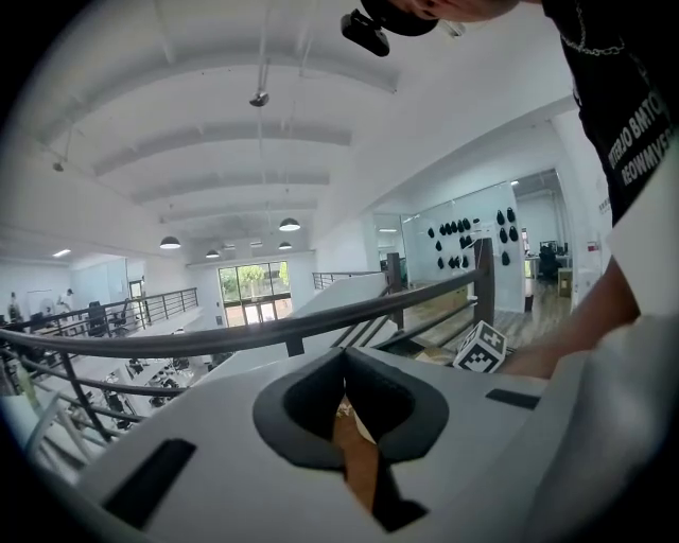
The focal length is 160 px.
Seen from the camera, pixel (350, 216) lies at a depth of 332 cm.
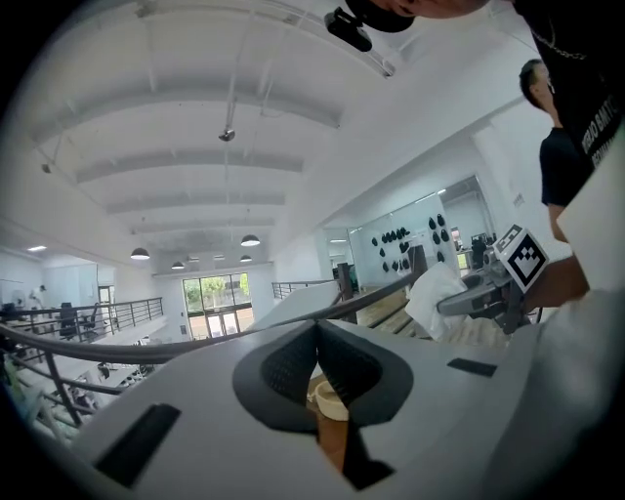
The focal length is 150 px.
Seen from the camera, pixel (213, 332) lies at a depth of 553 cm.
